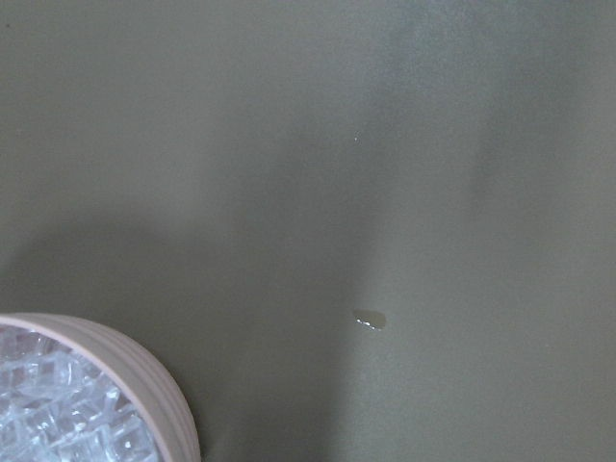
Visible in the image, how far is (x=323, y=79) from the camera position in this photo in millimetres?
286

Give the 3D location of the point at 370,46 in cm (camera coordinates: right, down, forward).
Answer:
(3.9, -11.6, 28.2)

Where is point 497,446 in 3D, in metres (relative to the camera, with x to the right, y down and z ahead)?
(0.119, 0.137, 0.281)

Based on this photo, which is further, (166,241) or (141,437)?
(166,241)

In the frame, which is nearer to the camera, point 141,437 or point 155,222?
point 141,437

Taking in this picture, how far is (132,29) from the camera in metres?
0.30

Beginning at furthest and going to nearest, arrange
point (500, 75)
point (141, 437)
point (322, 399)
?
point (322, 399) → point (500, 75) → point (141, 437)

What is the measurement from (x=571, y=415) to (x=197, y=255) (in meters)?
0.26

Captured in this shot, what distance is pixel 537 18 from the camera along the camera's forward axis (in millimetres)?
268

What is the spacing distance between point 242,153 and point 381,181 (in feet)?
0.31

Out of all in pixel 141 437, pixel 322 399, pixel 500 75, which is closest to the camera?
pixel 141 437

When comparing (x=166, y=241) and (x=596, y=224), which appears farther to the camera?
(x=166, y=241)

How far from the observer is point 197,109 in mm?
298

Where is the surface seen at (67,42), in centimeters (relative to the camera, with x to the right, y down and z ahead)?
(-16.8, -13.0, 30.9)

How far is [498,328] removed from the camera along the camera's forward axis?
0.914 ft

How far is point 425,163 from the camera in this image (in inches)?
11.03

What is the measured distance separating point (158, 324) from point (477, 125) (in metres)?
0.25

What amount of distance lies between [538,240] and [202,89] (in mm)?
236

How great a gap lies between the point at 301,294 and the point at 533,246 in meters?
0.15

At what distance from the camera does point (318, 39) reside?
28.6 cm

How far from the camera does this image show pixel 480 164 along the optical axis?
27.6cm

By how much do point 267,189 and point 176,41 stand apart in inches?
4.59

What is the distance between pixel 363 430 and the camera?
292 millimetres
